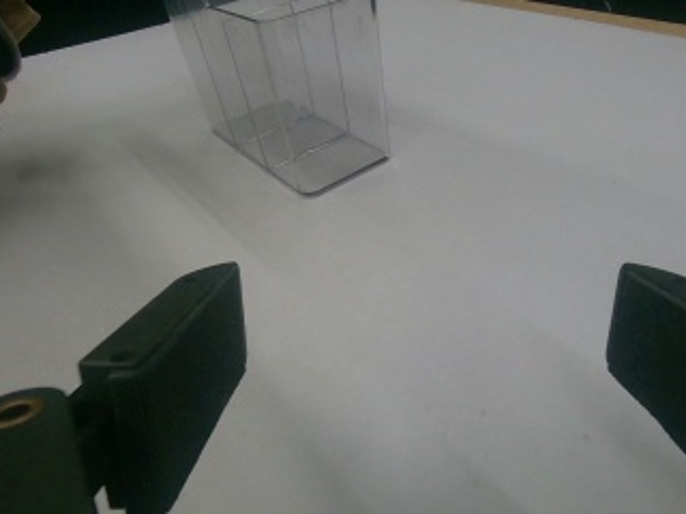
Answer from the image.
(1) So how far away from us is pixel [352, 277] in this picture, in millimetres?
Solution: 195 mm.
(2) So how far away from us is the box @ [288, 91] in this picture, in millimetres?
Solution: 209 mm.
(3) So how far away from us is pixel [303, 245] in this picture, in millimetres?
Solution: 216 mm.
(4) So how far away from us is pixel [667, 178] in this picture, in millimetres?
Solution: 218 mm.
